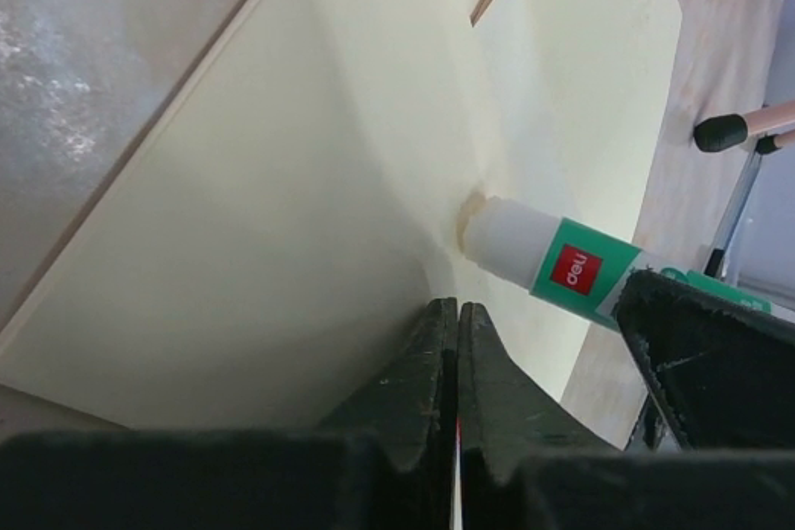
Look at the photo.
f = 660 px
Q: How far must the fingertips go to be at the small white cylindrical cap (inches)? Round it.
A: 1
